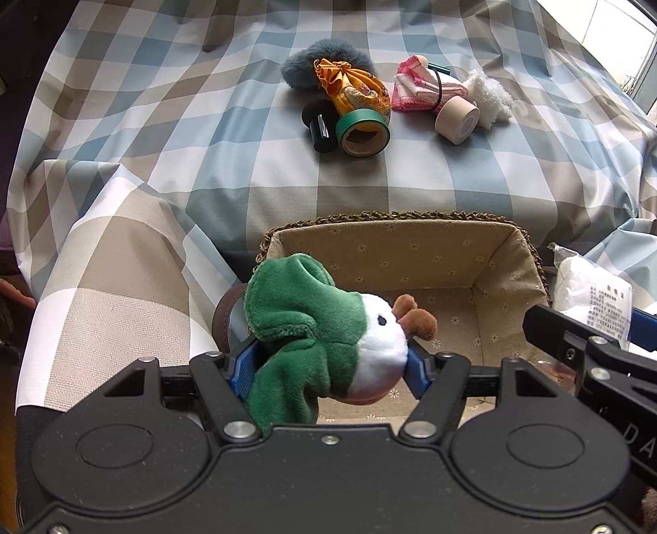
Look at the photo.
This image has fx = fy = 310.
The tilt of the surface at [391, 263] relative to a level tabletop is 74 degrees.
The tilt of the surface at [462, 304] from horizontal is 3 degrees.
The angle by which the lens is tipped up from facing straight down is 25 degrees.
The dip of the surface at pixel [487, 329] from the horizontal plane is 75 degrees.
